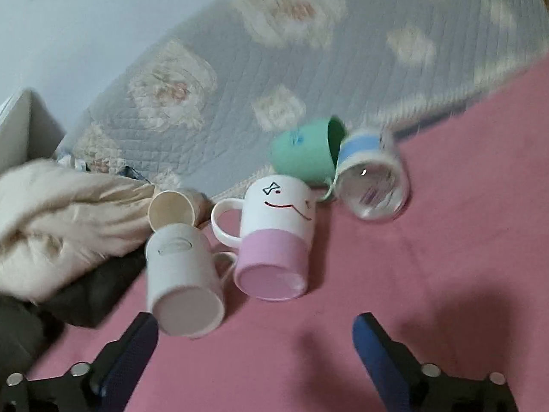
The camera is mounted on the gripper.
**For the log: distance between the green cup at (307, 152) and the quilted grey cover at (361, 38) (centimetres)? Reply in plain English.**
The Euclidean distance from the green cup at (307, 152) to the quilted grey cover at (361, 38) measures 28.5cm.

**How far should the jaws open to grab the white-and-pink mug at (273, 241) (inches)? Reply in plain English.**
The white-and-pink mug at (273, 241) measures 3.8in across.

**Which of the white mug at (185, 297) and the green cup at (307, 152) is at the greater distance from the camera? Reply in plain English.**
For the white mug at (185, 297) versus the green cup at (307, 152), the deeper object is the green cup.

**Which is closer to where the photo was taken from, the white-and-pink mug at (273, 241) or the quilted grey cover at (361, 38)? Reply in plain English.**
Comparing the white-and-pink mug at (273, 241) with the quilted grey cover at (361, 38), the nearer to the camera is the white-and-pink mug.

